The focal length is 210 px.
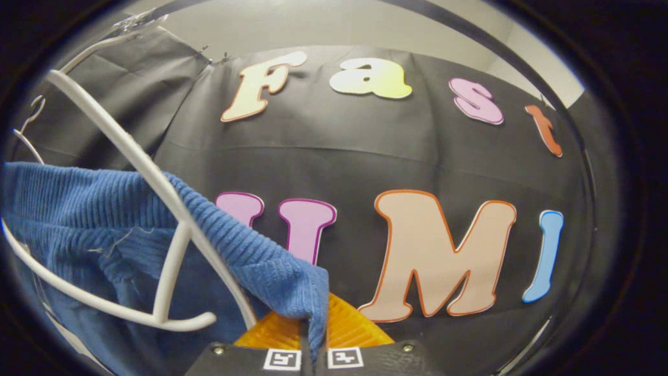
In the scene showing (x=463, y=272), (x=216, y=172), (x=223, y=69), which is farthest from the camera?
(x=223, y=69)

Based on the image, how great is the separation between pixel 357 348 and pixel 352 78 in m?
0.675

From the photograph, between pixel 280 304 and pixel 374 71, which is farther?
pixel 374 71

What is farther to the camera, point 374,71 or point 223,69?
point 223,69

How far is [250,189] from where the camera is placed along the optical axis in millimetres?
445

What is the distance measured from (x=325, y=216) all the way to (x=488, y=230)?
0.355 metres

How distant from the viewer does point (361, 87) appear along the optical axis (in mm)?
533

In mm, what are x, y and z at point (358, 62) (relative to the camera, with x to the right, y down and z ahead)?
(99, -501, 592)

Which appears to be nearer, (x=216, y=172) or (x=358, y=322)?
(x=358, y=322)

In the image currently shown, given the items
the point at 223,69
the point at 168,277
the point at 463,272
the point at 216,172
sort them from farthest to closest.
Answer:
the point at 223,69, the point at 216,172, the point at 463,272, the point at 168,277

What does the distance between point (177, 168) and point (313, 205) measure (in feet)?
1.492

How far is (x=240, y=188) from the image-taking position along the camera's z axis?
44.9cm

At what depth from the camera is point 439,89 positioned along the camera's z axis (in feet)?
1.699

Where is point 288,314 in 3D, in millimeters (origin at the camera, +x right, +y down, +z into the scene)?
(-22, 74, 86)

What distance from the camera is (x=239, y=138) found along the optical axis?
0.496 meters

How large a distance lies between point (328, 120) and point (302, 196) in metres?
0.227

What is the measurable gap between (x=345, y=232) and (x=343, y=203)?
0.213ft

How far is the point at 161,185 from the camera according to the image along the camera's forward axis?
85 millimetres

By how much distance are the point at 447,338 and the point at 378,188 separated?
0.410 metres

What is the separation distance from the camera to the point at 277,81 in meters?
0.563

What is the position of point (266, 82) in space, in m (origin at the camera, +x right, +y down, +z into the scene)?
(-0.211, -0.405, 0.573)

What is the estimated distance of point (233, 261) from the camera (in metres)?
0.094

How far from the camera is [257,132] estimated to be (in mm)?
493
